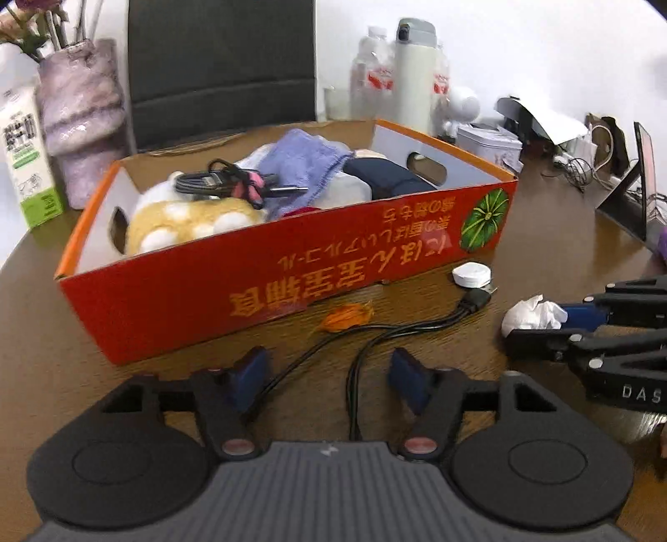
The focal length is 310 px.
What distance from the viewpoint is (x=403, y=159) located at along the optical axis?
0.34 m

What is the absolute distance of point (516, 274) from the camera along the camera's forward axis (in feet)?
0.75

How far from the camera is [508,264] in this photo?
0.24 metres

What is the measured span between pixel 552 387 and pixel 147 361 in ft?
0.80

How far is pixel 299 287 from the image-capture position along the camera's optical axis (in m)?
0.18

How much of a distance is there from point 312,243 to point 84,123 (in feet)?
1.19

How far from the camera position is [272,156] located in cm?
29.2

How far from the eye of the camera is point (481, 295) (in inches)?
7.71

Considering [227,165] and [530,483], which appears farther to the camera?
[227,165]

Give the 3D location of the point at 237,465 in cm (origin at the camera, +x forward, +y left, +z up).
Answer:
(5.2, 1.8, -3.7)

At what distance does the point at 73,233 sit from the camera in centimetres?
13.8

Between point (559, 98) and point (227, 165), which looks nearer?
point (227, 165)

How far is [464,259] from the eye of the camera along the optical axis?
0.785ft

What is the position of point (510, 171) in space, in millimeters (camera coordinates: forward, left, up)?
(430, -297, 176)

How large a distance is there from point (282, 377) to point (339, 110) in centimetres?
40.8

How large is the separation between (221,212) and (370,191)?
0.434 feet

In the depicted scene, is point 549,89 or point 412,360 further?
point 549,89
